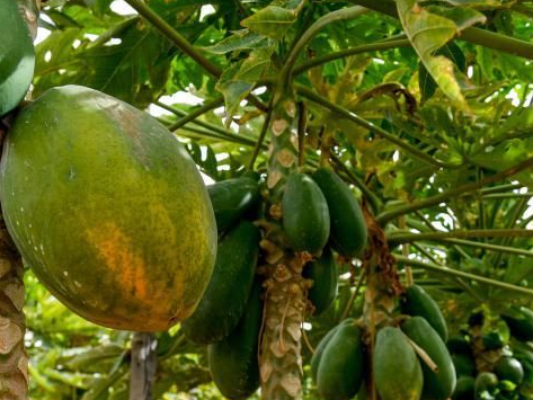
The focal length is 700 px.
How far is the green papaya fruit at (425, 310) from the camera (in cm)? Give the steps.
Edges: (401, 295), (447, 326)
True size ≈ 21.2 cm
Size in pixels = √((447 − 401)² + (326 − 295)²) = 55 px
Distance = focal length × true size ÷ size in pixels = 700 × 21.2 ÷ 55 = 269.8 cm
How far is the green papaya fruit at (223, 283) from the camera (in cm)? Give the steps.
Edges: (254, 223), (201, 345)
True size ≈ 32.2 cm
Size in pixels = √((254 − 201)² + (345 − 223)²) = 133 px
Distance = focal length × true size ÷ size in pixels = 700 × 32.2 ÷ 133 = 169.5 cm
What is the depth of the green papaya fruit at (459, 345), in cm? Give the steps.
Edges: (446, 346), (471, 346)
True size ≈ 13.6 cm
Size in pixels = 471 − 446 = 25 px
Distance = focal length × true size ÷ size in pixels = 700 × 13.6 ÷ 25 = 380.8 cm
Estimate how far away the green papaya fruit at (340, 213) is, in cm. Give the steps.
Edges: (328, 169), (351, 258)
True size ≈ 25.9 cm
Size in pixels = √((351 − 328)² + (258 − 169)²) = 92 px
Distance = focal length × true size ÷ size in pixels = 700 × 25.9 ÷ 92 = 197.1 cm
